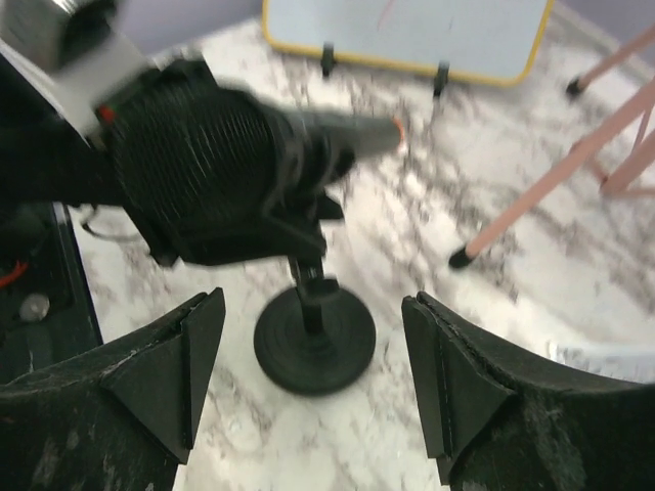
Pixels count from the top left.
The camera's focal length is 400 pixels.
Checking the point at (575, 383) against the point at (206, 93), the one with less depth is the point at (575, 383).
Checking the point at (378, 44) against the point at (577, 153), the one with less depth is the point at (577, 153).
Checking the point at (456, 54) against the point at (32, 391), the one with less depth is the point at (32, 391).
